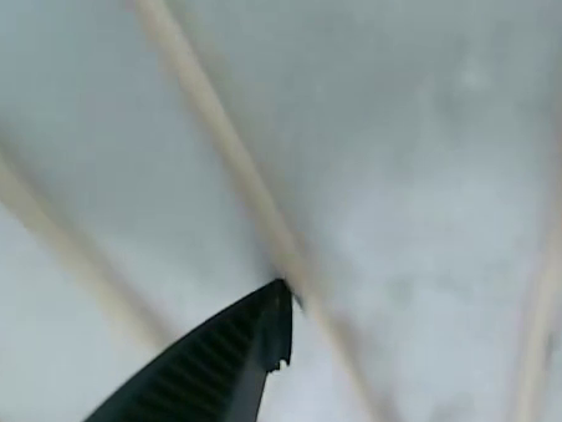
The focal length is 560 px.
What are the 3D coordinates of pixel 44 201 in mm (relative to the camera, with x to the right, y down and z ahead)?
(-54, -2, 133)

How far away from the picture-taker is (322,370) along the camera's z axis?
150 mm

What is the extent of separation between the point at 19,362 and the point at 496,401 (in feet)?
0.43

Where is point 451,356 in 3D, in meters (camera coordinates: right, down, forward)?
(0.044, 0.037, 0.143)

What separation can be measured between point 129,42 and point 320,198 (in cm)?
5.0

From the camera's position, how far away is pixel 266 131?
0.12 meters

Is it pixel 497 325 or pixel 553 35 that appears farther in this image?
pixel 497 325

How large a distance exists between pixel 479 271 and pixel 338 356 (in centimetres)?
4.3

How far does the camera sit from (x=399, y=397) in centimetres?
15.2

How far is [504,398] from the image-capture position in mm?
147

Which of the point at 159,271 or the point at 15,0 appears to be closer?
the point at 15,0

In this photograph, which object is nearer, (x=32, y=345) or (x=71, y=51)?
(x=71, y=51)

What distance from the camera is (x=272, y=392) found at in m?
0.16

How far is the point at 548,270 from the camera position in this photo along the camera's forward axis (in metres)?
0.13

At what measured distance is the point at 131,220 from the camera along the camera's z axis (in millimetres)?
133

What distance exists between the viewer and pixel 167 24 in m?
0.11

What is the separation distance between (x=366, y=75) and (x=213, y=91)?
3.1 cm

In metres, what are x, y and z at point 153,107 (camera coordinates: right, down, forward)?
(-0.026, -0.021, 0.119)

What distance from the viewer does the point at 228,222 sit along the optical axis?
0.13 metres

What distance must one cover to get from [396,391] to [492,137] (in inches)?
2.96
